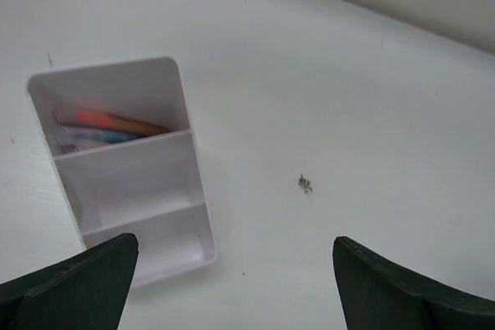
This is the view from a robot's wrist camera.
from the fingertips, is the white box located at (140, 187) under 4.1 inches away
No.

